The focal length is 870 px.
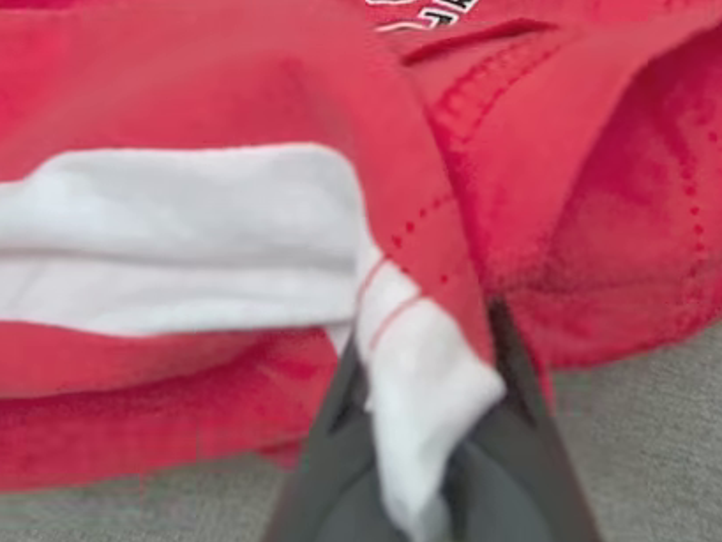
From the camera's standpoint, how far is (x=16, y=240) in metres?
0.133

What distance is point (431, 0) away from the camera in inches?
7.90

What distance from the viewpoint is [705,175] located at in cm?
11.2

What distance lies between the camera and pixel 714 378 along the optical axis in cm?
17.8

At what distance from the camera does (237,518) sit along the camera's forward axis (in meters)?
0.202

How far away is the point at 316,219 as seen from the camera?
0.109 metres

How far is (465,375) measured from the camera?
0.077 meters
